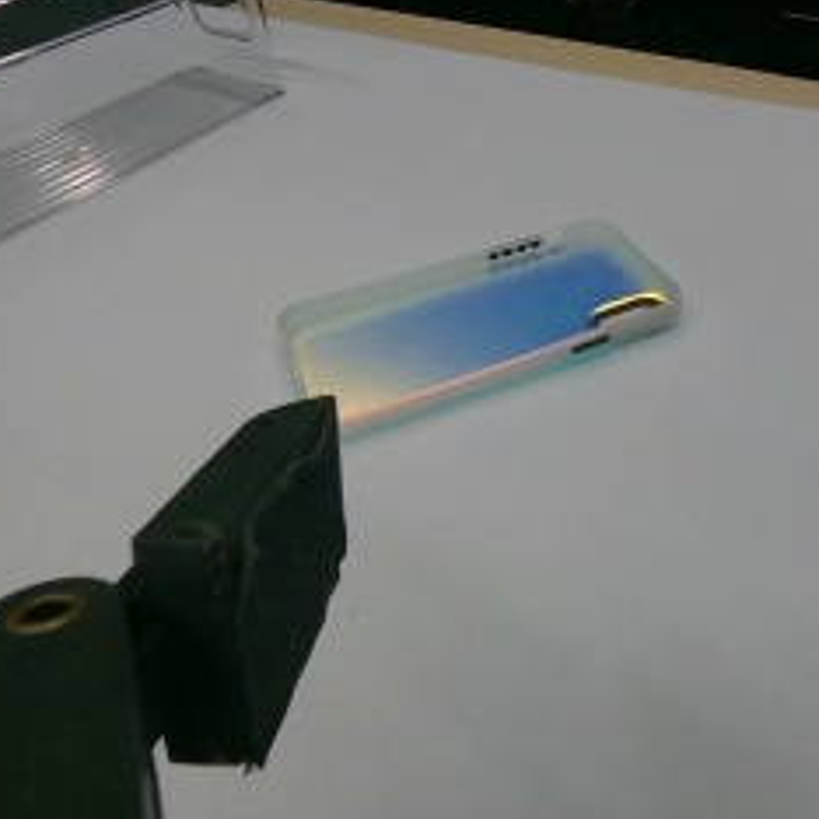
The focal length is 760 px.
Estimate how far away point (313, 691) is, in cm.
19.6
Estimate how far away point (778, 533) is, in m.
0.222
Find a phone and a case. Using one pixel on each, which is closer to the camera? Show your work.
Phone: pixel (439, 334), depth ≈ 29.4 cm
Case: pixel (47, 85), depth ≈ 50.6 cm
Compare the depths: 29.4 < 50.6
Closer to the camera: phone
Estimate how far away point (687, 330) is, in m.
0.290
